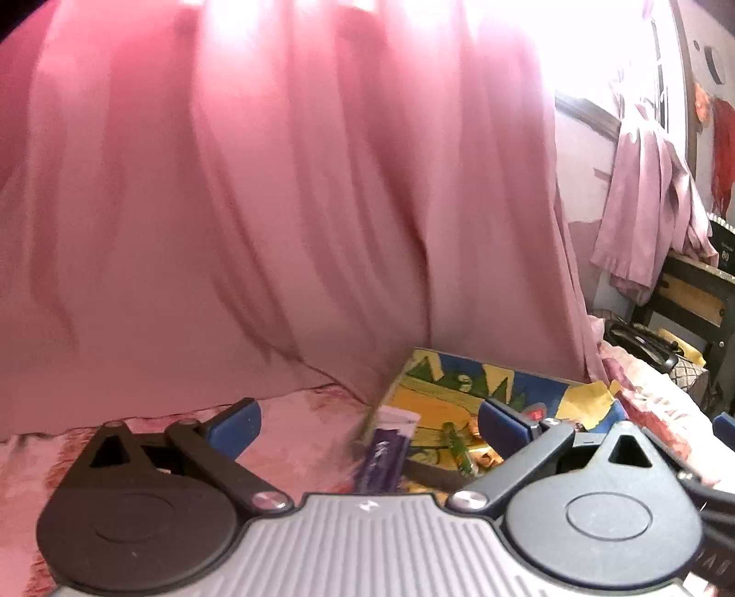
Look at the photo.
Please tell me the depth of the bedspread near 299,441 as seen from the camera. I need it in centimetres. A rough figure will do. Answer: 36 cm
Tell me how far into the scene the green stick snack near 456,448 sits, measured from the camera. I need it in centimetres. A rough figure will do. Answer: 34 cm
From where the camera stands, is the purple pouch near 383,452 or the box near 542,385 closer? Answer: The purple pouch
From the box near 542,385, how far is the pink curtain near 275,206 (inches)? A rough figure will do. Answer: 19 in
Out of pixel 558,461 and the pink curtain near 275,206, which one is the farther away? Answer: The pink curtain near 275,206
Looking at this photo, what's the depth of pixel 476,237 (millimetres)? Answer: 516 mm
